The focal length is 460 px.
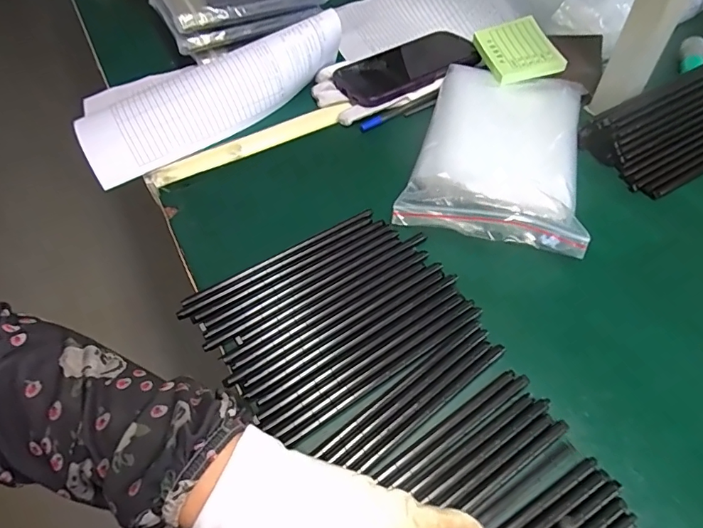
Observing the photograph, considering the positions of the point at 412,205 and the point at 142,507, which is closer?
the point at 142,507

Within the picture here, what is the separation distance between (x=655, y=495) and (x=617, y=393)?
6.2cm

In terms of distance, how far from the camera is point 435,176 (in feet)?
1.277

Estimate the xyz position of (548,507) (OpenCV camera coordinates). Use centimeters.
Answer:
(11.2, 13.9, 26.1)

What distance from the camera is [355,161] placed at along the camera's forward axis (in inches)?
19.12

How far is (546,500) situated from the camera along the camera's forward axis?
0.865ft

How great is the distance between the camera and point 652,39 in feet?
1.347

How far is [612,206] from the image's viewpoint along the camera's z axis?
1.315 ft

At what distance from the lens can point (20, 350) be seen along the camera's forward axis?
0.247 m

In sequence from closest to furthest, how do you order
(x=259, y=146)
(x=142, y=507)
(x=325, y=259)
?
(x=142, y=507) → (x=325, y=259) → (x=259, y=146)

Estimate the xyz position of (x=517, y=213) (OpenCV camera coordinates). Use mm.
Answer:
(127, -39, 350)

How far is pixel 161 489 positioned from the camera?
223mm

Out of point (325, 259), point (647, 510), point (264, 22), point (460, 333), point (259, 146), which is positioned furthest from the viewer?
point (264, 22)

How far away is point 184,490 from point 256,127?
1.247 ft

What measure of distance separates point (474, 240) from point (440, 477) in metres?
0.193

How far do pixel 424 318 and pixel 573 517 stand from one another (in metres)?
0.148

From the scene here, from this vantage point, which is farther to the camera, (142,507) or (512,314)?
(512,314)

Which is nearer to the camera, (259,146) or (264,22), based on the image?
(259,146)

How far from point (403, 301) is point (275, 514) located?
6.75 inches

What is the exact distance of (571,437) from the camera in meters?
0.286

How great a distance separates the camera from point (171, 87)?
47.8cm

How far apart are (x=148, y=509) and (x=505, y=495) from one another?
194 millimetres

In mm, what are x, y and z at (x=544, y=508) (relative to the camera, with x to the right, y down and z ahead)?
(110, 139, 261)
